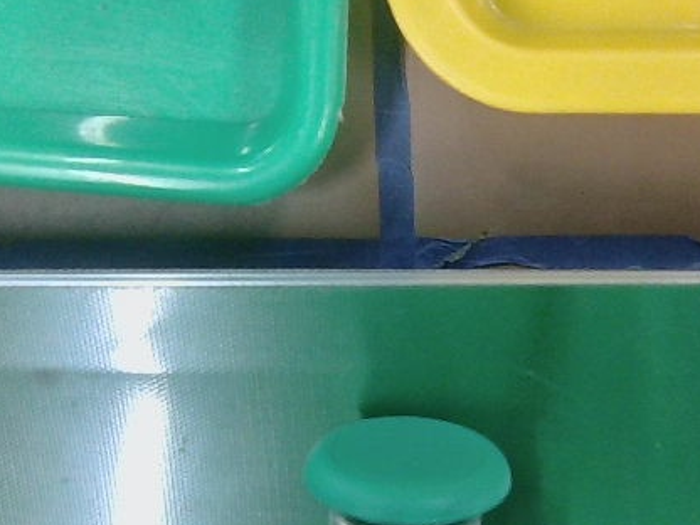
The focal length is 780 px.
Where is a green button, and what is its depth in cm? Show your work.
Location: (391, 470)
Endpoints: (307, 466), (510, 477)
Apparent size = √((510 - 307)² + (477 - 466)²) = 203 px
True size ≈ 4.0 cm
Depth = focal length · true size / apparent size = 780 · 4.0 / 203 = 15.4 cm
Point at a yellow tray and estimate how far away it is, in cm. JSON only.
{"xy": [529, 32], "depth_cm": 20.3}
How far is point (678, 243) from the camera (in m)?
0.221
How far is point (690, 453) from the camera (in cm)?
16.3
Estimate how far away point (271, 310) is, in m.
0.162
